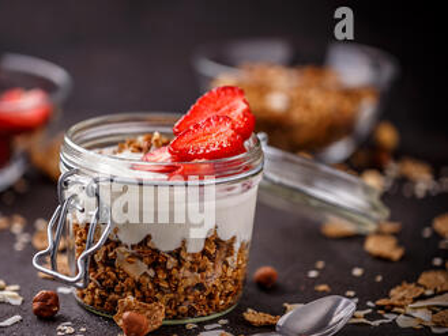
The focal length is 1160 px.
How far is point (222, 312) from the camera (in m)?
0.528
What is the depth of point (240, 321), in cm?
52.5
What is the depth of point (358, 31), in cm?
82.0
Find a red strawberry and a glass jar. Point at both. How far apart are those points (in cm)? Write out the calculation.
Red strawberry: pixel (10, 110), depth ≈ 65.1 cm
Glass jar: pixel (177, 216), depth ≈ 49.6 cm
Difference across the image ≈ 10.8 cm
Depth difference = 65.1 − 49.6 = 15.5 cm
Straight-line distance = √(difference across the image² + depth difference²) = √(10.8² + 15.5²) = 18.9 cm
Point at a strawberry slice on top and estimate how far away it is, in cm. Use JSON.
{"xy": [219, 108], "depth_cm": 53.2}
